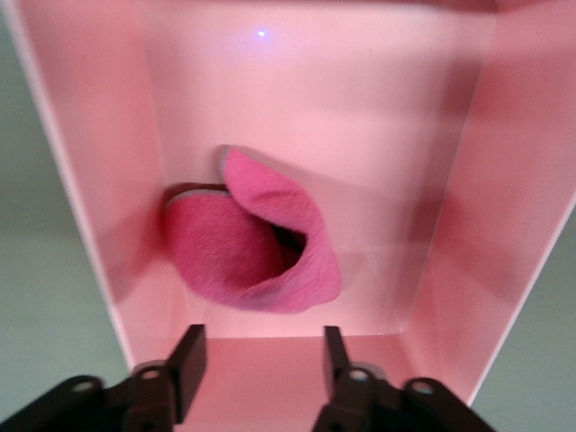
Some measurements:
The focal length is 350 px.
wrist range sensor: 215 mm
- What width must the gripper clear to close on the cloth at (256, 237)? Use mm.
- About 99 mm
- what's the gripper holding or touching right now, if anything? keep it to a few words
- nothing, it's empty
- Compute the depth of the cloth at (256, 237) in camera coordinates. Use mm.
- About 246 mm
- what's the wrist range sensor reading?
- the wrist range sensor reads 215 mm.
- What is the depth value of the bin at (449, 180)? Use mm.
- About 273 mm
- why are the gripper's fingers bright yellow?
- they're black, not yellow
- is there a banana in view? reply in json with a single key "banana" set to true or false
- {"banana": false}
